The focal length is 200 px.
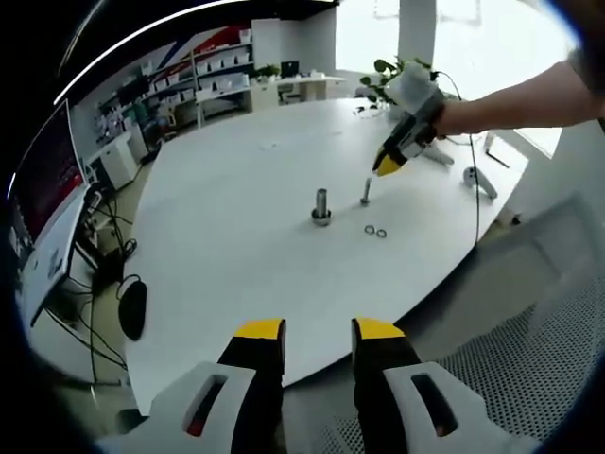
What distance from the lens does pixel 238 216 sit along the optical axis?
0.39 meters

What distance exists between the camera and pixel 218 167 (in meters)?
0.53

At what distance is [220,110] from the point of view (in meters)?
4.12

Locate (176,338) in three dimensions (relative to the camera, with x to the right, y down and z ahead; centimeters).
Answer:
(-21.0, 16.2, 21.7)

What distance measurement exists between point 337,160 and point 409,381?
1.779 feet

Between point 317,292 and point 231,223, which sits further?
point 231,223

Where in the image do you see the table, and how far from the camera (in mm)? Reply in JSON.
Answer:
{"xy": [236, 236], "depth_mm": 350}

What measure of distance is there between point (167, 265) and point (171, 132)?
4.82m

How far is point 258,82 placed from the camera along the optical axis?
8.782 ft

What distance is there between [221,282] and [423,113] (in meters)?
0.40

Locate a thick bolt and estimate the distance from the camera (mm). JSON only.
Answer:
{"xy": [322, 205], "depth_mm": 337}

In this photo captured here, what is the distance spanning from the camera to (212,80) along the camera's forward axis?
136.09 inches

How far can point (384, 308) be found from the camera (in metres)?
0.26

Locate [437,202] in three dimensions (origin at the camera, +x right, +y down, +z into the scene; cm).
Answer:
(29.2, -6.7, 41.1)

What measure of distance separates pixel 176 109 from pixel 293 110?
4.67 meters

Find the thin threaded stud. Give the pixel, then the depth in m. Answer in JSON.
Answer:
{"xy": [366, 192], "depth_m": 0.382}

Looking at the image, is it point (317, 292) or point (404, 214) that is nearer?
point (317, 292)

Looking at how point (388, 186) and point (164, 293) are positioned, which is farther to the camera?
point (388, 186)

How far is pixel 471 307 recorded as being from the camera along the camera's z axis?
239 millimetres

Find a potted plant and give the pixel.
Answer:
(397,73)

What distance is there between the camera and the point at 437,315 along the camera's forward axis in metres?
0.24
